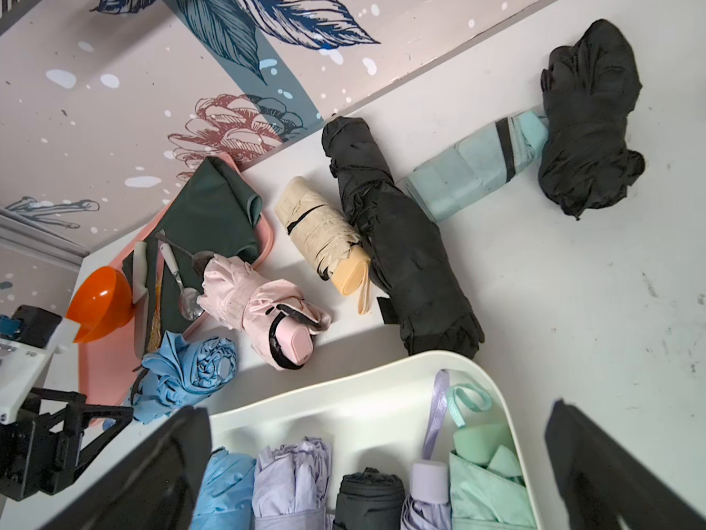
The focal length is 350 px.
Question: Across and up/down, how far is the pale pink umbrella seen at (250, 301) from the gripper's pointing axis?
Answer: Move the gripper 14.4 cm to the left and 17.0 cm down.

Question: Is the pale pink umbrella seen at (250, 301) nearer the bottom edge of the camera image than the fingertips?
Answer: No.

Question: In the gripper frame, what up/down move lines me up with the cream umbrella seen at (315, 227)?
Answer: The TCP, moving up or down in the end effector's frame to center on the cream umbrella seen at (315, 227), needs to go 11.0 cm down.

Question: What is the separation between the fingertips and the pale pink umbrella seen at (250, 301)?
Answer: I estimate 34.2 cm.

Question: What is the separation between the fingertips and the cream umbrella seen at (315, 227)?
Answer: I estimate 34.4 cm.

